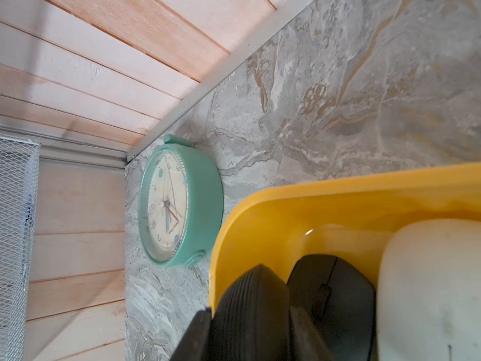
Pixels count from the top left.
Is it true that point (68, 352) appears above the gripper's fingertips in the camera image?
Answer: no
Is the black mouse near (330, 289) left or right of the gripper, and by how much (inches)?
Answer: 1.7 inches to the right
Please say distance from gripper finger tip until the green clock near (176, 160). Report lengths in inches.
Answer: ~6.7 inches
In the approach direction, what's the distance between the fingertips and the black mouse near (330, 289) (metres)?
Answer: ~0.029 metres
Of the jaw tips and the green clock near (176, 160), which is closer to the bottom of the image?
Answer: the jaw tips
